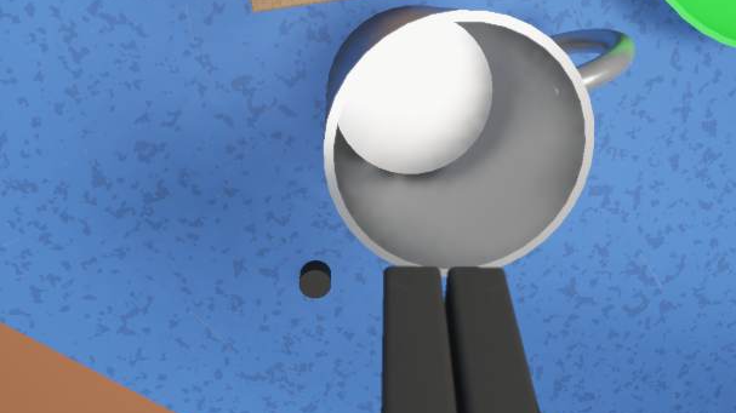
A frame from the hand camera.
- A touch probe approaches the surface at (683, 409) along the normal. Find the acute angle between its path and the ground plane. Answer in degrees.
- 90°
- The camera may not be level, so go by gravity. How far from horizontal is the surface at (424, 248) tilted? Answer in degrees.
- 90°
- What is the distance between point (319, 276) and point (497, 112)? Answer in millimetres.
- 129 mm
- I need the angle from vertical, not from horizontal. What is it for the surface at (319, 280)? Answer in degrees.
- 89°
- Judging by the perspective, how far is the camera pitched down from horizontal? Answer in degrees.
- 68°
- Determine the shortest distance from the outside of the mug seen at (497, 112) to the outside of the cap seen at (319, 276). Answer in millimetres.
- 62 mm
